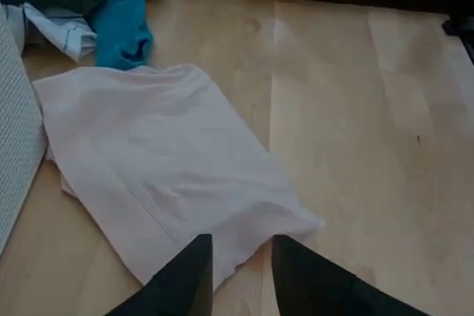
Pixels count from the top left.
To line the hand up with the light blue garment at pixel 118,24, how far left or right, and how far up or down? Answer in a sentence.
To face the light blue garment at pixel 118,24 head-on, the hand should translate 5.0 in to the left and 4.2 in up.
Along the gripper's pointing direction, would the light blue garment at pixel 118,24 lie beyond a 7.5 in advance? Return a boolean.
true
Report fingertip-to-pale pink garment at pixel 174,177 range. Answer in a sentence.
The separation between the fingertips and the pale pink garment at pixel 174,177 measures 7.0 in.
